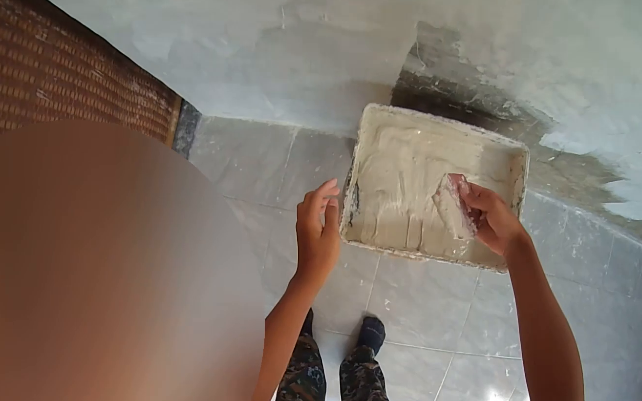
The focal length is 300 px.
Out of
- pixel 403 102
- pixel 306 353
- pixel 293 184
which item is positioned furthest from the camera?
pixel 293 184

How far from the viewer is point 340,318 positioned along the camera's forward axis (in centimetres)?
105.1

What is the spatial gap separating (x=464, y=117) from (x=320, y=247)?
1.544ft

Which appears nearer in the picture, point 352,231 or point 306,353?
point 352,231

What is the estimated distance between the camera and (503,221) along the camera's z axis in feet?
1.210

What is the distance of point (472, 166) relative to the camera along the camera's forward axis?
588 millimetres

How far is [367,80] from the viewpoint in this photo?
607 mm

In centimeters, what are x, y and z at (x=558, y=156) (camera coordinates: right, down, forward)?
(59.1, -13.8, 58.1)

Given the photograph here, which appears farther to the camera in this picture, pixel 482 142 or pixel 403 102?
pixel 403 102

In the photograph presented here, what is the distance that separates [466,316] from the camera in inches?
39.34

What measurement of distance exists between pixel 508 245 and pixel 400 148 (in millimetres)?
287

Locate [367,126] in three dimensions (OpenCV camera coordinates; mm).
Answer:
(90, -151, 588)

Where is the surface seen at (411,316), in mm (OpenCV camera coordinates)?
(332, 425, 1014)

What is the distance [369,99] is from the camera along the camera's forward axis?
710mm

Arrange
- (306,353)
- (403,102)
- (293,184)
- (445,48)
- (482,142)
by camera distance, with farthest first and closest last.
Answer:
(293,184) > (306,353) > (403,102) > (482,142) > (445,48)

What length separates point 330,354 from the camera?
1.062m

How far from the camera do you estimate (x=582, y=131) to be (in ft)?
1.399

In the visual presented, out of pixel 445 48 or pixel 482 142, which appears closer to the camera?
pixel 445 48

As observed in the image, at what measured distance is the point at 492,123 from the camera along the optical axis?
0.595m

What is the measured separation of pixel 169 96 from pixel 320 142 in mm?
632

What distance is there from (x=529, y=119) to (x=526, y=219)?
69.5 centimetres

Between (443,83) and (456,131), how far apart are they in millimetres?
117

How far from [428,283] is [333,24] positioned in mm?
904
